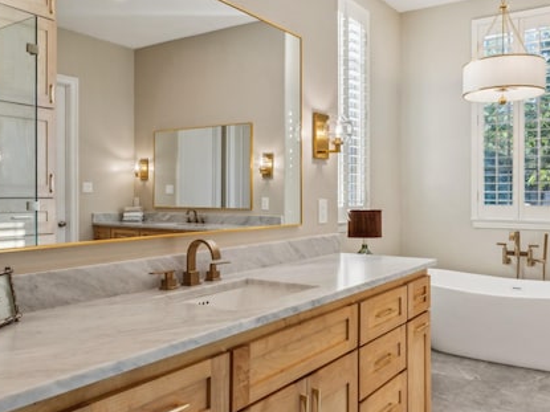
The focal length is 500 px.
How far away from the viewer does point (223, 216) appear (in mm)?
2143

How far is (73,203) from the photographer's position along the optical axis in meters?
1.58

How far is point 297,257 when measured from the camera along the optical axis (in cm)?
247

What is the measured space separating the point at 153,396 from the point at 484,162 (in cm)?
394

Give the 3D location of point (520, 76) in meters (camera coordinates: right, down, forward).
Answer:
(1.52, -0.80, 2.95)

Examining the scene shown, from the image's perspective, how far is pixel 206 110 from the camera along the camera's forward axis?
2072 millimetres

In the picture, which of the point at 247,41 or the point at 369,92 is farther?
the point at 369,92

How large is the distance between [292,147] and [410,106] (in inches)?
105

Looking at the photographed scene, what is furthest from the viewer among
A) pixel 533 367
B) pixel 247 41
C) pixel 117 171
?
pixel 533 367

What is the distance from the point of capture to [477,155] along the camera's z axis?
4.33m

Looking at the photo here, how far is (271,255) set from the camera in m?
2.32

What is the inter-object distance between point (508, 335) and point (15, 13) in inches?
135

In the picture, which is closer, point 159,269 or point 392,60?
point 159,269

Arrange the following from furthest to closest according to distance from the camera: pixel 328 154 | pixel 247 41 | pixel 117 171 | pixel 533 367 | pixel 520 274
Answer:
pixel 520 274, pixel 533 367, pixel 328 154, pixel 247 41, pixel 117 171

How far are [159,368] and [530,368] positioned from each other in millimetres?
3209

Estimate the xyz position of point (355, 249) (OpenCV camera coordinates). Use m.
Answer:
(0.65, 0.35, 3.98)

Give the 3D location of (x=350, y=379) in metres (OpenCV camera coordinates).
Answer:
(0.26, 0.60, 1.72)

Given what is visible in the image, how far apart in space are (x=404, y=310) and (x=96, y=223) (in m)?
1.27

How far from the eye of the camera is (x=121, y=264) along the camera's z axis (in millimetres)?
1694

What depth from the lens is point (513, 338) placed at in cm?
343

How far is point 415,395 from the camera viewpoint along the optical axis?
2206 mm

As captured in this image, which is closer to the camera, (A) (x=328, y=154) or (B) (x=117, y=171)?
(B) (x=117, y=171)

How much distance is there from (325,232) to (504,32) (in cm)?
275
